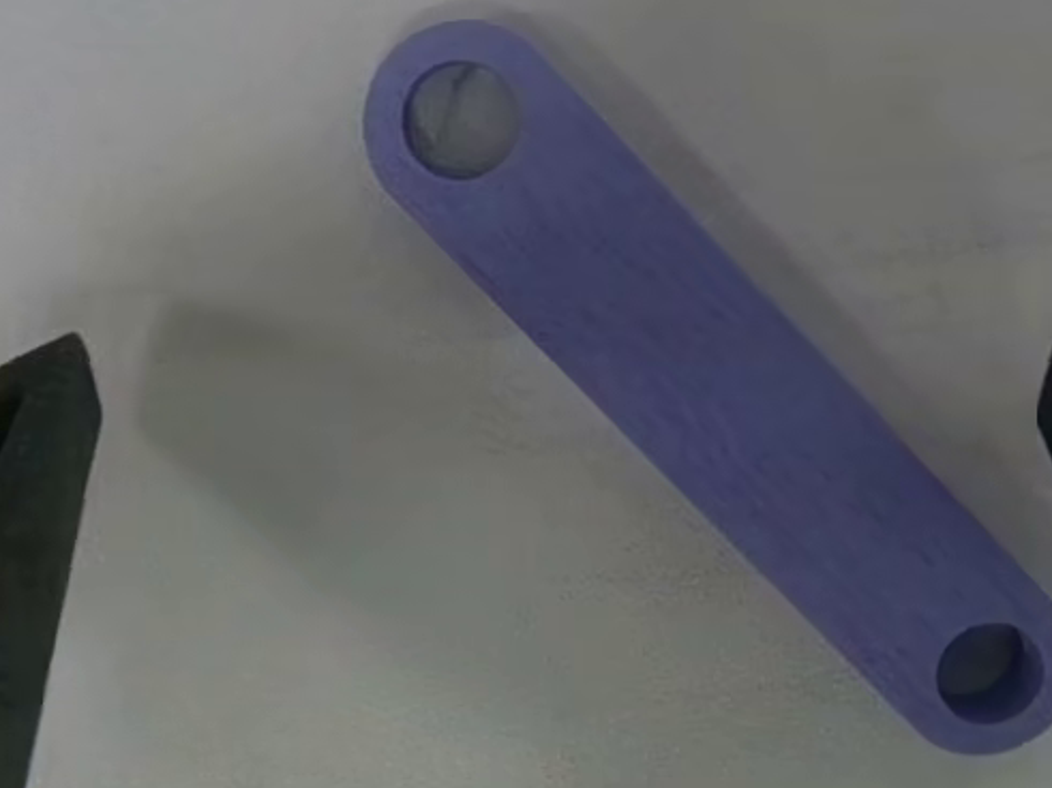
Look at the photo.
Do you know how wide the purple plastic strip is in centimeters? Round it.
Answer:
2 centimeters, roughly.
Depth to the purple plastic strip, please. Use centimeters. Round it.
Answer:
Its depth is about 12 centimeters.
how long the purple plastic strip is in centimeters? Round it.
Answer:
About 9 centimeters.
